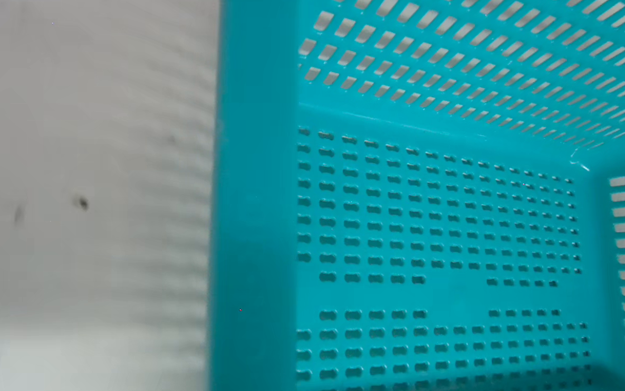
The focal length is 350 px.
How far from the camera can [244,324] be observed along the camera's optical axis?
2.42 inches

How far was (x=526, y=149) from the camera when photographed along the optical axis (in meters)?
0.28

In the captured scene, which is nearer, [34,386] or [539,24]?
[34,386]

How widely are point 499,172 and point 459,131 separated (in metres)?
0.05

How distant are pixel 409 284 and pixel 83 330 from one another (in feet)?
0.56

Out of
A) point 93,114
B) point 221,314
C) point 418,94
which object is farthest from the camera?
point 418,94

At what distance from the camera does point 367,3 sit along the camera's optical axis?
0.15m

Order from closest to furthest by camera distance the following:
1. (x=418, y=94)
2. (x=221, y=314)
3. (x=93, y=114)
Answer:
(x=221, y=314) < (x=93, y=114) < (x=418, y=94)

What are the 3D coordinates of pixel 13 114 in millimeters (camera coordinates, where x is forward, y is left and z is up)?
(133, 126, 32)

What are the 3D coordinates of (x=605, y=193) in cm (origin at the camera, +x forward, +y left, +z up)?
(31.2, -21.1, -0.2)

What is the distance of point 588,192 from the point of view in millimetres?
314

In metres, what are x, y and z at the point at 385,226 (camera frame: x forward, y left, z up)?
(0.212, -0.039, -0.017)

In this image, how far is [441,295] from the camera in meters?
0.23

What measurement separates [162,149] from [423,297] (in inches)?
6.43

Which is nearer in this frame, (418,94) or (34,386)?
(34,386)

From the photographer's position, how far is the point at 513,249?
0.26m

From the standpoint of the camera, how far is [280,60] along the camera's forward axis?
7.6 centimetres

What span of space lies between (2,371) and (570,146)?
360mm

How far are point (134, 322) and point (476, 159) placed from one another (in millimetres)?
229

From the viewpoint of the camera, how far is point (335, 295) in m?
0.19

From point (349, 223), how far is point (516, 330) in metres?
0.14

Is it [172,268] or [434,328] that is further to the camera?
[434,328]

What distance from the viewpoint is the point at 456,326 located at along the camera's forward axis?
227 mm
